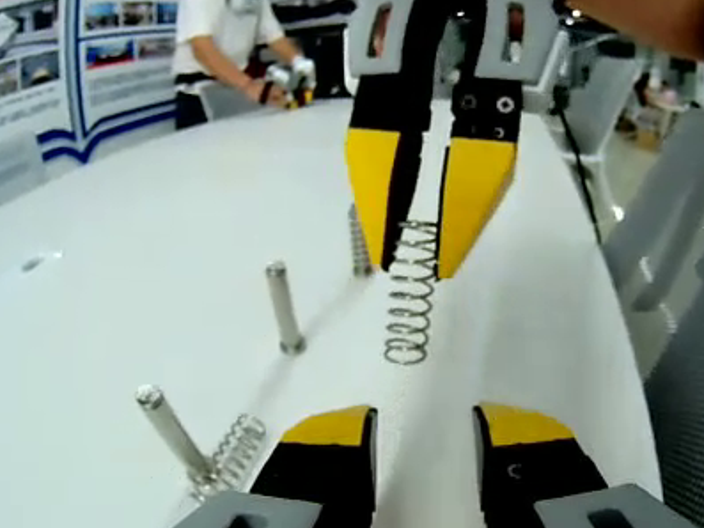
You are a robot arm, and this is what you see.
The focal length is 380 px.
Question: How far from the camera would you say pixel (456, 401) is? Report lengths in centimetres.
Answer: 18.1 centimetres

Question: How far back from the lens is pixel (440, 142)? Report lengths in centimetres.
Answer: 70.4 centimetres

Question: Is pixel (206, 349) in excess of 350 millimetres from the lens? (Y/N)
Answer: N

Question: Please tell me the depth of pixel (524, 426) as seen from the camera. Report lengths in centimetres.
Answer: 8.6 centimetres

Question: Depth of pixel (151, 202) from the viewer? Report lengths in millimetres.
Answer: 494 millimetres

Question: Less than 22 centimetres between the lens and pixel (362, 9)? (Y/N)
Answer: Y

